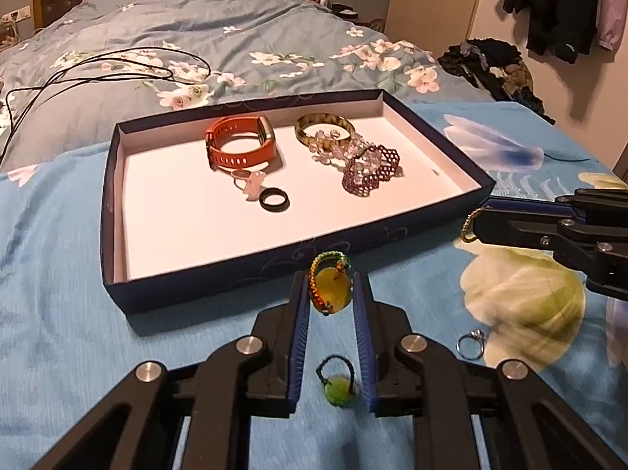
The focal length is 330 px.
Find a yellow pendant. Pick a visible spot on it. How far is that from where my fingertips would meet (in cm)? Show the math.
Where the fingertips would meet: pixel (328, 282), depth ≈ 13.1 cm
Yellow pendant: pixel (330, 285), depth ≈ 12.0 cm
Ahead = object depth − fingertip depth = 12.0 − 13.1 = -1.1 cm
Right of the fingertips ≈ 0.1 cm
Down from the fingertips ≈ -0.2 cm
Distance = √(ahead² + right² + down²) = √((-1.1)² + 0.1² + (-0.2)²) = 1.1 cm
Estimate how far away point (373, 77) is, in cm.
78.6
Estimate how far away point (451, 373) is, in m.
0.066
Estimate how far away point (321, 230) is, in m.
0.238
